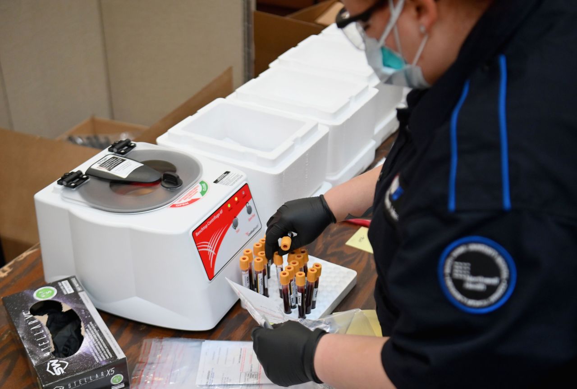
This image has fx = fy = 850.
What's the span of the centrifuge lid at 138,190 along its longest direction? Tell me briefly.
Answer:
0.23 meters or so.
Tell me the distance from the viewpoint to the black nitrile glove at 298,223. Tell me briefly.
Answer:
The depth is 1.41 meters.
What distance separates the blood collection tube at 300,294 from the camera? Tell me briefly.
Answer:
Approximately 1.38 meters.
